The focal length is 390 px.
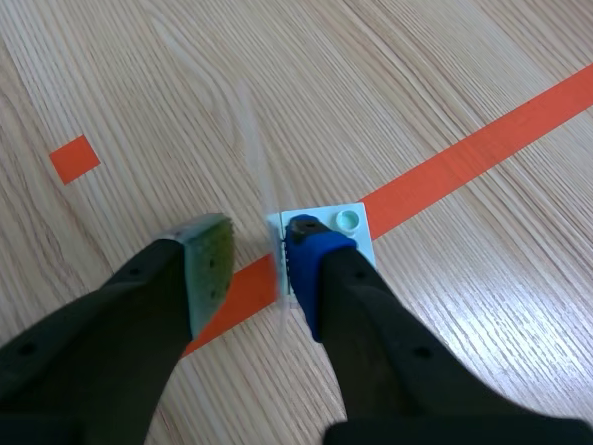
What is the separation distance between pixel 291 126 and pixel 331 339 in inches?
5.46

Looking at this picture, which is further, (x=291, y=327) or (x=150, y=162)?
(x=150, y=162)

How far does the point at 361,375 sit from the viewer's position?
8.0cm

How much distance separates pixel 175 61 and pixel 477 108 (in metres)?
0.174

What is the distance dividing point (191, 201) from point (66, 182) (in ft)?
0.212

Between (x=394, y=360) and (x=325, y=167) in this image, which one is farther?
(x=325, y=167)

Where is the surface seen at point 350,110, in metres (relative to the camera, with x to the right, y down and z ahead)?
(0.030, -0.062, 0.216)

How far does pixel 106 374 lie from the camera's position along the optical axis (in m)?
0.073

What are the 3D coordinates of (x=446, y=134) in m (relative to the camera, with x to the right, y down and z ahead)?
(0.082, -0.048, 0.214)

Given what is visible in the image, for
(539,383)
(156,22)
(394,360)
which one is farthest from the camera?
(156,22)

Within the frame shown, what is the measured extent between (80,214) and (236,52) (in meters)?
0.124

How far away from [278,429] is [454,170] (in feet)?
0.502

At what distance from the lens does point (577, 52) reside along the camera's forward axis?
0.237m

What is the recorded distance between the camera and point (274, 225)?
193mm

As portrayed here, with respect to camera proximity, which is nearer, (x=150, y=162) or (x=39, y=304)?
(x=39, y=304)

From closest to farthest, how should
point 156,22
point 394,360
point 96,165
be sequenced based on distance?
point 394,360, point 96,165, point 156,22

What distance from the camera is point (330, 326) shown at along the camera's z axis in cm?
10.1

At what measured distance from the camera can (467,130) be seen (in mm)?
215

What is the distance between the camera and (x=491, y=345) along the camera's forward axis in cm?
17.9

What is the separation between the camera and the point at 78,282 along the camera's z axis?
18.0 cm

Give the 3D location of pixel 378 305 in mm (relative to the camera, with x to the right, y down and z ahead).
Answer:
(16, 17, 79)

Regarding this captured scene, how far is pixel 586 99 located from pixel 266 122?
187 millimetres

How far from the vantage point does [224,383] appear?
0.556 feet
